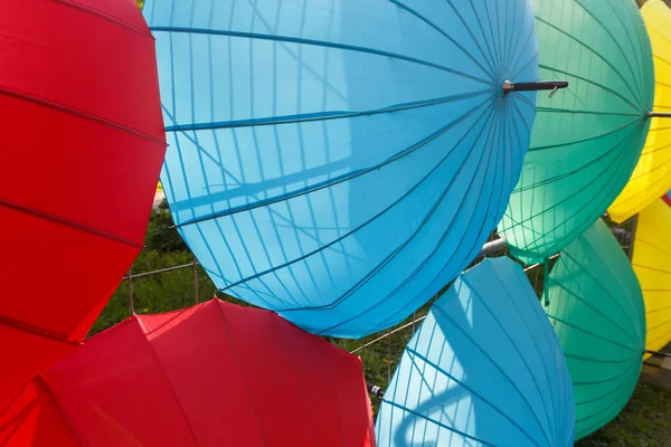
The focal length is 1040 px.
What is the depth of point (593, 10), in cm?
340.4
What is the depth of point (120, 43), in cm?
241.0
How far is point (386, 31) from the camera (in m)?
2.666
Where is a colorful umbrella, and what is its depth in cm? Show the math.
Pixel: (597, 324)
Edges: (593, 226), (604, 422)
Span in pixels = sqrt((604 - 593)^2 + (422 - 226)^2) = 196 px
True span ≈ 80.0 cm
Distance from the camera = focal length * true span / span in pixels = 1040 * 80.0 / 196 = 424.5 cm
